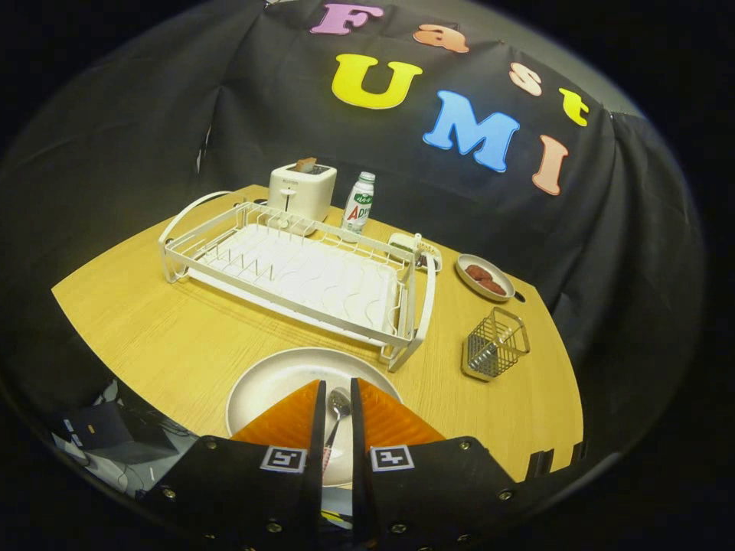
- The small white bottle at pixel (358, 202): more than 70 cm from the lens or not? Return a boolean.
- false
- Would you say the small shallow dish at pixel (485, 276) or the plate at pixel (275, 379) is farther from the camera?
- the small shallow dish
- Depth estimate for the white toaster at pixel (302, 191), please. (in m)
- 0.484 m
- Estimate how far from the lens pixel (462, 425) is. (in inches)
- 10.6 in
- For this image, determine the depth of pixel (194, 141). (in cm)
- 60.6 cm
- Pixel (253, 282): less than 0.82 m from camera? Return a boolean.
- true
